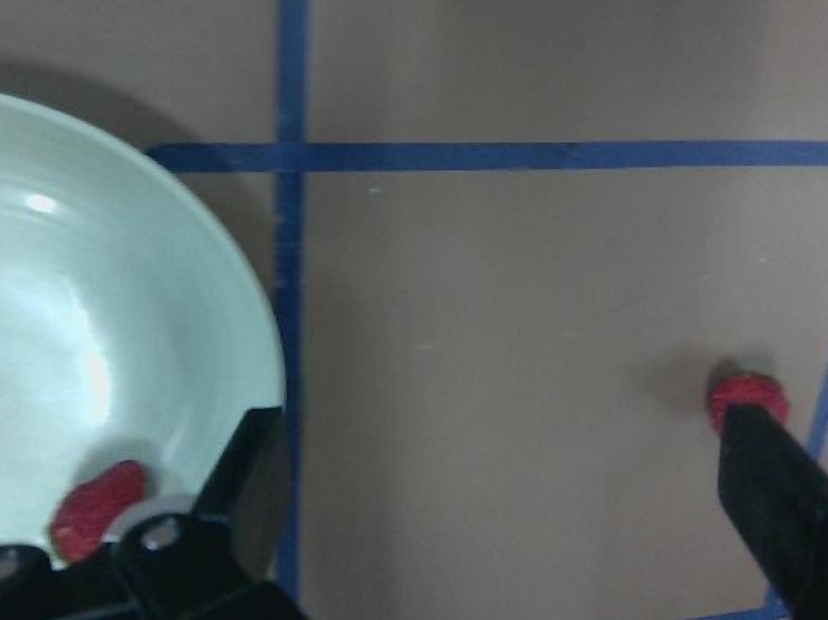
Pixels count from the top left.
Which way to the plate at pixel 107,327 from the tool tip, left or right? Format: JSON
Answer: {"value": "left"}
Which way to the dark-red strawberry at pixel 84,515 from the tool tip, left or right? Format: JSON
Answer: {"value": "left"}
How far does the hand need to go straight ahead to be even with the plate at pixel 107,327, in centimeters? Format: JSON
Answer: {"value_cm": 7.8}
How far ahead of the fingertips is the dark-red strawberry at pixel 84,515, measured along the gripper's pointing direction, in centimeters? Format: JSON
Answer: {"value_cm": 6.1}
